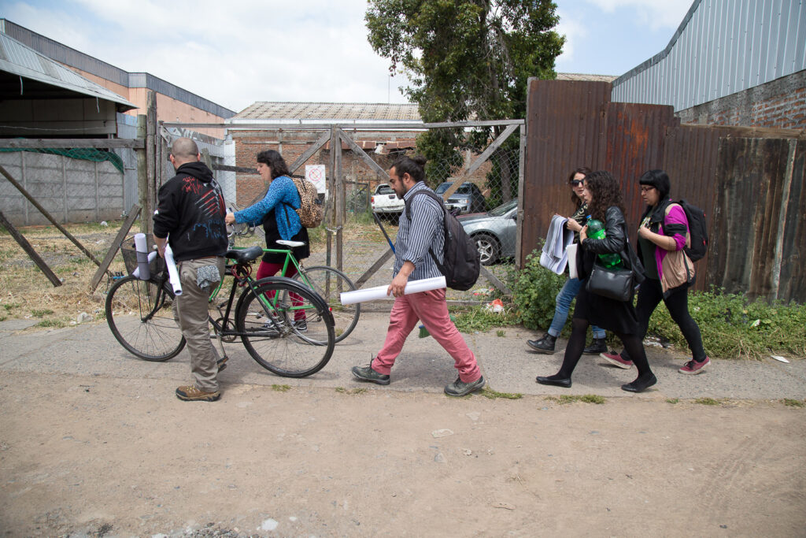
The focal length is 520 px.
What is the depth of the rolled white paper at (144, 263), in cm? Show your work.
Edge pixels: (146, 252), (142, 280)
Real size ≈ 23.8 cm
Size in pixels = √((146 - 142)² + (280 - 252)²) = 28 px
Distance = focal length × real size / size in pixels = 520 × 23.8 / 28 = 442.0 cm
